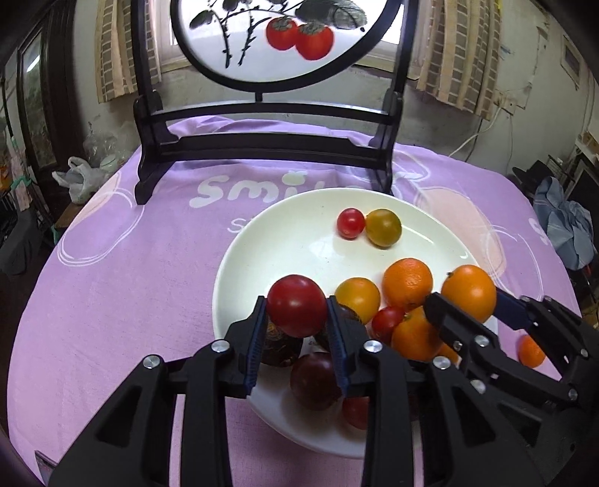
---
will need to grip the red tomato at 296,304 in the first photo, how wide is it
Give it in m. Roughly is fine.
0.03m
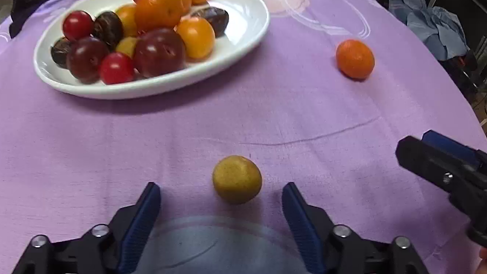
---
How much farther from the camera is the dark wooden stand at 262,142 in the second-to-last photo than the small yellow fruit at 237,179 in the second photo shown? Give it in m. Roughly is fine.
0.18m
